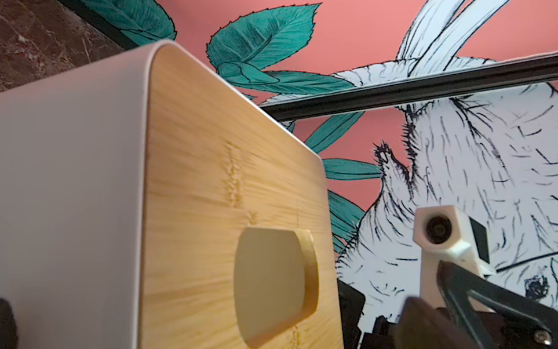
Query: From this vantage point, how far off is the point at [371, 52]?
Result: I'd say 674 millimeters.
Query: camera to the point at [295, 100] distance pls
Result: Looks like 832 millimeters.
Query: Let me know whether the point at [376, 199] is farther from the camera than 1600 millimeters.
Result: no
